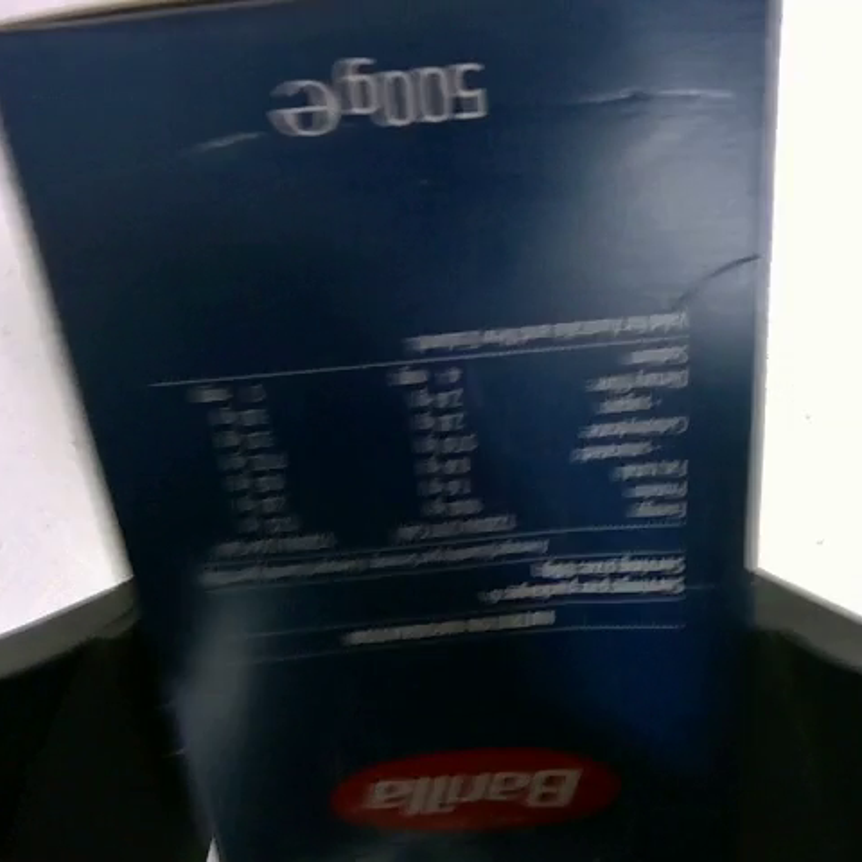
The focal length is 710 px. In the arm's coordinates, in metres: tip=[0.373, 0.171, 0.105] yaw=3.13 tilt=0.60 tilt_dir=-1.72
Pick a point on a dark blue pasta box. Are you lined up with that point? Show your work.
Dark blue pasta box: at (424, 360)
Going straight down, the gripper lands at: (456, 527)
Error right in the picture ≈ -0.006 m
Error up in the picture ≈ 0.046 m
Picture right, in the arm's axes = (cos(yaw), sin(yaw)) = (cos(3.13), sin(3.13)) = (-1.000, 0.012)
Picture up, in the arm's axes = (-sin(yaw), cos(yaw)) = (-0.012, -1.000)
Move = error right × picture right + error up × picture up = -0.006 × (-1.000, 0.012) + 0.046 × (-0.012, -1.000) = (0.005, -0.046) m
New position = tip + move = (0.373, 0.171) + (0.005, -0.046) = (0.378, 0.125) m
Length of the move = √(0.005² + (-0.046)²) = 0.046 m
Lined up (within 0.02 m)? 0.046 ≥ 0.02, so no
